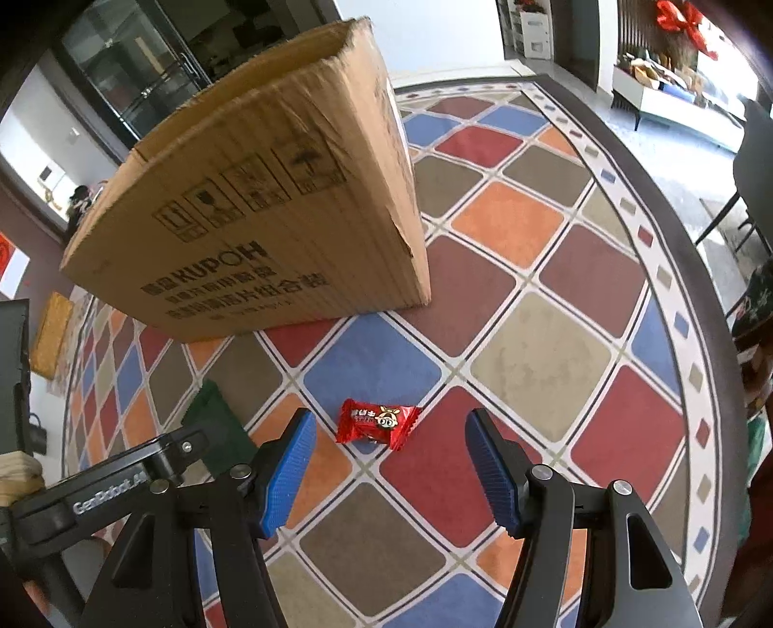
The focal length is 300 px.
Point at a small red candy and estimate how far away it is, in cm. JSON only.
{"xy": [382, 423], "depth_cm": 14.8}
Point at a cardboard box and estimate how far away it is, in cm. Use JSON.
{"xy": [266, 206], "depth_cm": 9.6}
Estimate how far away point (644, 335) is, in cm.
13.7
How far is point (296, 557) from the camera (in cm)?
14.1
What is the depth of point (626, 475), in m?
0.112
